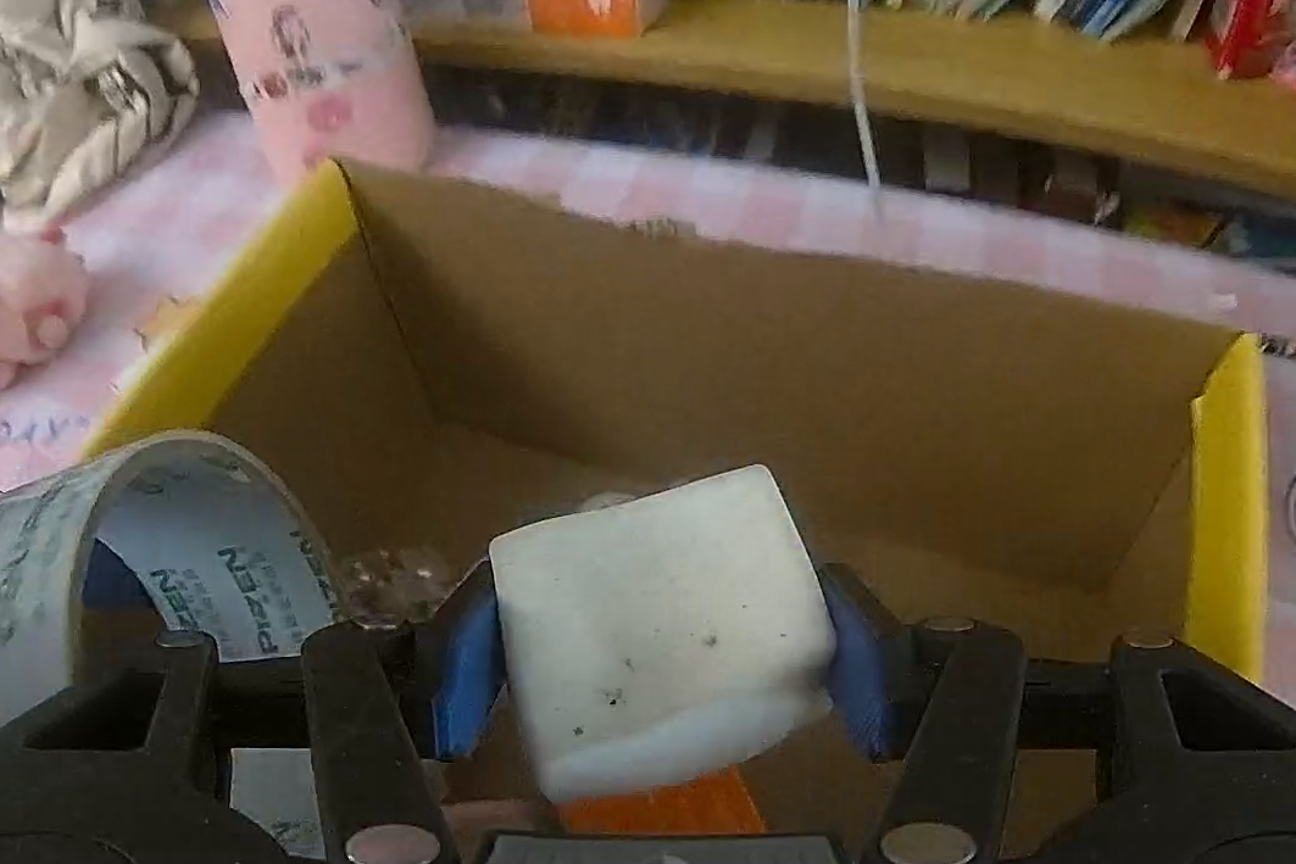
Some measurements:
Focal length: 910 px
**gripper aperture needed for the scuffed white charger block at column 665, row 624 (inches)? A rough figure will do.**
2 inches

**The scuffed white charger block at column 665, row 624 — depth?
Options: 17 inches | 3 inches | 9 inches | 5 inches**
5 inches

